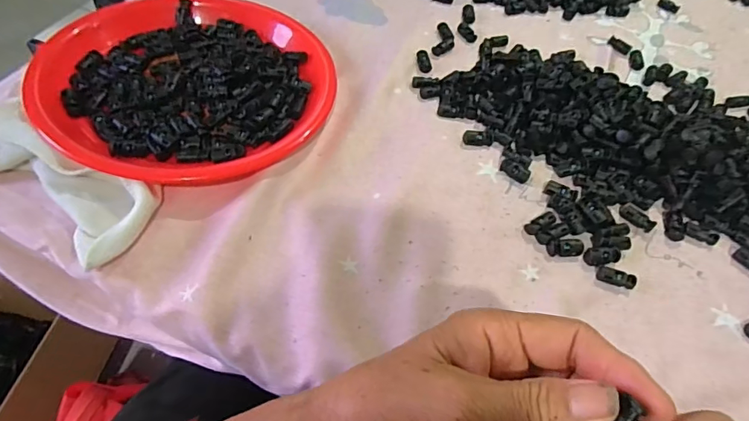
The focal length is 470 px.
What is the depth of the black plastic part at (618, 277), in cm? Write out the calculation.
Edges: (596, 271), (636, 284)
Physical size ~ 3.4 cm
Size in the image = sqrt((636 - 596)**2 + (284 - 271)**2) = 42 px
Distance = focal length * physical size / size in the image = 470 * 3.4 / 42 = 38.0 cm
